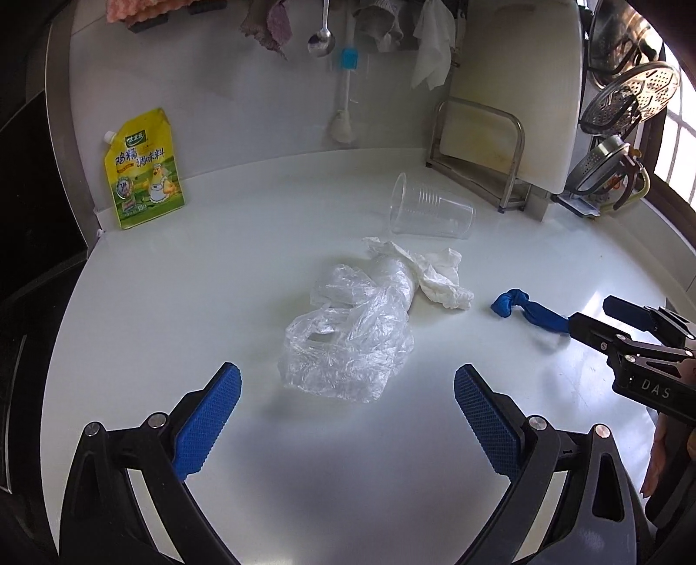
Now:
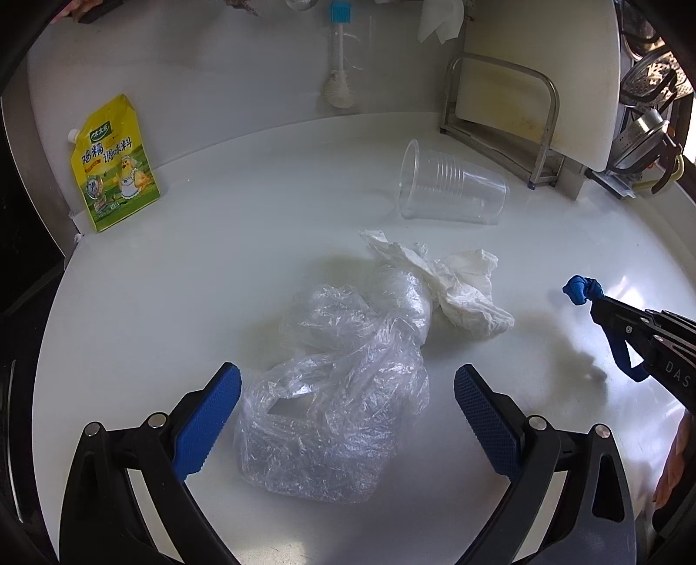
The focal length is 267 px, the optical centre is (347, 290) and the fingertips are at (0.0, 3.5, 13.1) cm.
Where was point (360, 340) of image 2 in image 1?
[367, 297]
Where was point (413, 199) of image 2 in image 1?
[400, 219]
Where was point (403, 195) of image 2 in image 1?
[392, 216]
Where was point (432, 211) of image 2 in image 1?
[415, 227]
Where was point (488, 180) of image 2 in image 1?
[459, 204]
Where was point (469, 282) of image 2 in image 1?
[441, 273]
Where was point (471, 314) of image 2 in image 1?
[441, 289]
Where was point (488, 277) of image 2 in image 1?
[455, 269]
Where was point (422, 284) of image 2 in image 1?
[407, 268]
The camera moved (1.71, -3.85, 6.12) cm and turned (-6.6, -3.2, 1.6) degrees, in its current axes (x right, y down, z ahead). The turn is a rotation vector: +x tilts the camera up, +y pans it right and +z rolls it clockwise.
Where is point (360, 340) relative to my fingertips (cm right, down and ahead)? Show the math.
Match in image 1: (367, 297)
Lens distortion: small
With the camera's turn undone = (367, 297) rotated by (6.6, 3.2, -1.6) degrees = (382, 265)
Shift in y = 265 - 340 = -75 px
Pixels from centre = 265 - 290 = -25 px
Depth = (focal length * move down - pixels from centre * move ahead) / shift = (267 * (-3.85) - (-25) * 6.12) / (-75) = (-1027.95 - (-153)) / (-75) = -874.95 / (-75) = 11.7 cm
Right of the camera = (x - centre x) * depth / focal length = (360 - 347) * 11.7 / 267 = 0.6 cm
Down from the camera = (y - centre y) * depth / focal length = (340 - 290) * 11.7 / 267 = 2.2 cm
Offset = (right, down, depth) - fingertips = (0.6, 2.2, 11.7) - (0.0, 3.5, 13.1) = (0.6, -1.3, -1.4) cm
Between the fingers? maybe
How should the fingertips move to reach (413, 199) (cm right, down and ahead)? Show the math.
Match in image 1: (400, 219)
Lens distortion: too large to triangulate
Depth: about 20.9 cm
Right of the camera: about 5.5 cm
Down from the camera: about -7.6 cm
Offset = (right, down, depth) - fingertips = (5.5, -7.6, 20.9) - (0.0, 3.5, 13.1) = (5.5, -11.1, 7.8) cm
Between the fingers? no
